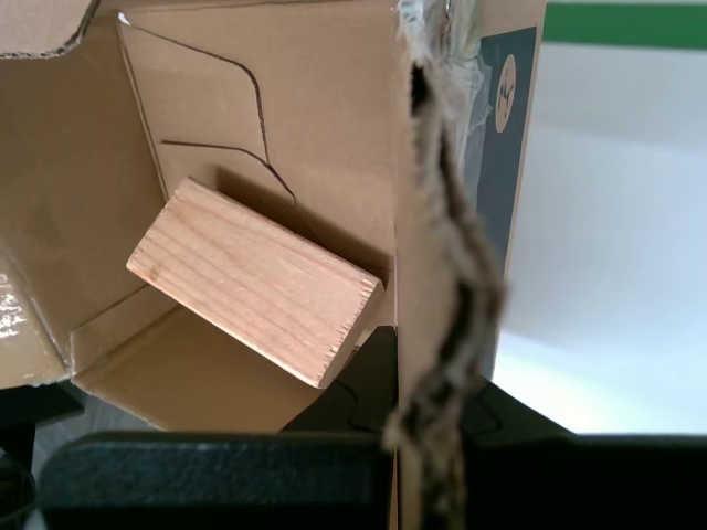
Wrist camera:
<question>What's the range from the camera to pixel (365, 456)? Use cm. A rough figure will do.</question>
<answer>3</answer>
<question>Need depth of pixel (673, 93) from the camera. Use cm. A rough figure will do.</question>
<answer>20</answer>
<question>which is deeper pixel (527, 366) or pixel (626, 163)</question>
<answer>pixel (527, 366)</answer>
